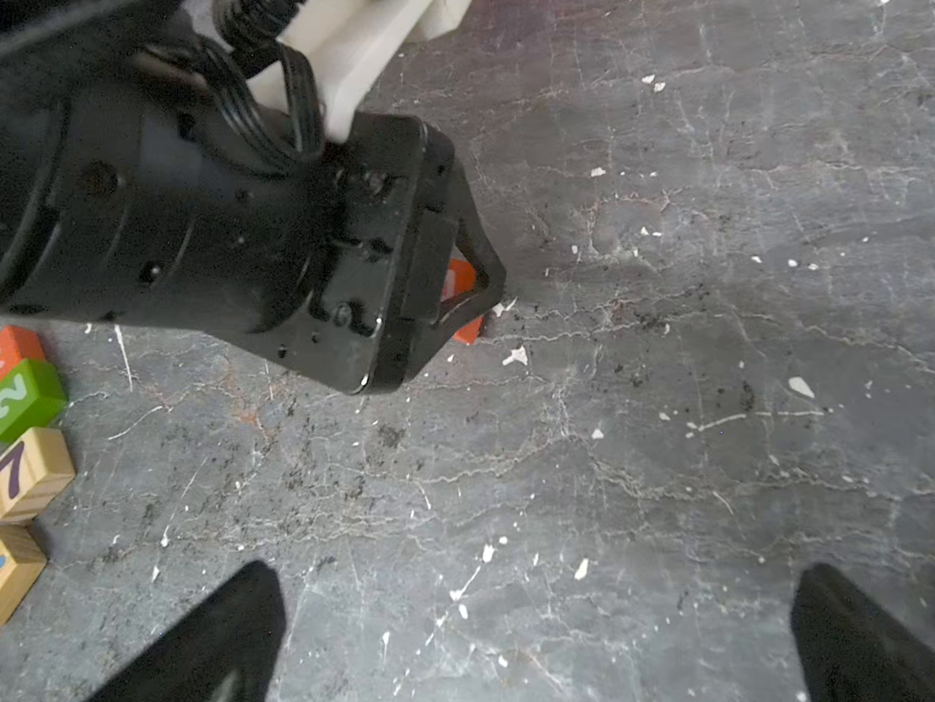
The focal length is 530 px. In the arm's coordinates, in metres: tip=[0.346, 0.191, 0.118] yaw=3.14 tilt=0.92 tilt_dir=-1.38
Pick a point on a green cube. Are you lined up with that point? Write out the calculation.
Green cube: pixel (22, 395)
Where the gripper would land, going straight down: (620, 567)
Offset right in the picture ~ -0.302 m
Offset up in the picture ~ 0.071 m
Picture right, in the arm's axes = (cos(yaw), sin(yaw)) = (cos(3.14), sin(3.14)) = (-1.000, 0.002)
Picture up, in the arm's axes = (-sin(yaw), cos(yaw)) = (-0.002, -1.000)
Move = offset right * picture right + offset up * picture up = -0.302 * (-1.000, 0.002) + 0.071 * (-0.002, -1.000) = (0.302, -0.072) m
New position = tip + move = (0.346, 0.191) + (0.302, -0.072) = (0.648, 0.119) m
Length of the move = sqrt(0.302**2 + (-0.072)**2) = 0.310 m
Lined up (within 0.02 m)? 0.310 >= 0.02, so no
